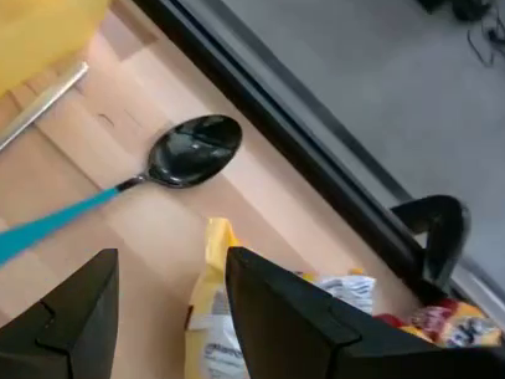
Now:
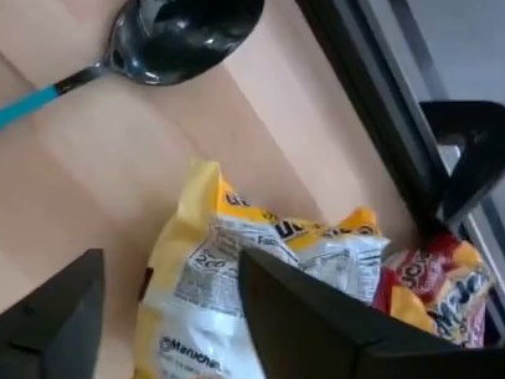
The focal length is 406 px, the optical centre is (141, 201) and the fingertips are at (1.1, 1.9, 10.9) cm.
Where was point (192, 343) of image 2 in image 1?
[229, 343]
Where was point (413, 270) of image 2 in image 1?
[417, 319]
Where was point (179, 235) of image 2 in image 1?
[209, 280]
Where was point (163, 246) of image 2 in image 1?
[198, 289]
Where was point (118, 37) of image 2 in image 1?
[154, 158]
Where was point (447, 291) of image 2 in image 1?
[450, 330]
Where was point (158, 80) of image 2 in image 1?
[181, 183]
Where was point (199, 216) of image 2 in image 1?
[221, 257]
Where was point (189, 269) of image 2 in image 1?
[219, 294]
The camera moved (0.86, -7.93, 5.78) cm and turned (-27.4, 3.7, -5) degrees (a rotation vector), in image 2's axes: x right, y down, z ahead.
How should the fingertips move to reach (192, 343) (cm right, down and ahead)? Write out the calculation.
In image 1: (229, 343)
Lens distortion: small
Without the rotation = (229, 343) rotated by (27.4, -3.7, 5) degrees = (194, 148)
Parallax in y = 148 − 343 = -195 px
Pixels from centre = 148 − 201 = -53 px
Depth = (focal length × move down − pixels from centre × move ahead) / parallax = (406 × (-7.93) − (-53) × 5.78) / (-195) = (-3219.58 − (-306.34)) / (-195) = -2913.24 / (-195) = 14.9 cm
Right of the camera = (x − centre x) × depth / focal length = (192 − 141) × 14.9 / 406 = 1.9 cm
Down from the camera = (y − centre y) × depth / focal length = (343 − 201) × 14.9 / 406 = 5.2 cm
From the fingertips = (right, down, depth) − fingertips = (1.9, 5.2, 14.9) − (1.1, 1.9, 10.9) = (0.8, 3.3, 4.0) cm
Between the fingers? no
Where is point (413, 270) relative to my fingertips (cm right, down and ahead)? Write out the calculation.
In image 1: (417, 319)
Lens distortion: small
Without the rotation = (417, 319) rotated by (27.4, -3.7, 5) degrees = (370, 141)
Parallax in y = 141 − 270 = -129 px
Pixels from centre = 141 − 201 = -60 px
Depth = (focal length × move down − pixels from centre × move ahead) / parallax = (406 × (-7.93) − (-60) × 5.78) / (-129) = (-3219.58 − (-346.8)) / (-129) = -2872.78 / (-129) = 22.3 cm
Right of the camera ≈ 15.2 cm
Down from the camera ≈ 3.8 cm
From the fingertips = (right, down, depth) − fingertips = (15.2, 3.8, 22.3) − (1.1, 1.9, 10.9) = (14.1, 1.9, 11.4) cm
Between the fingers? no
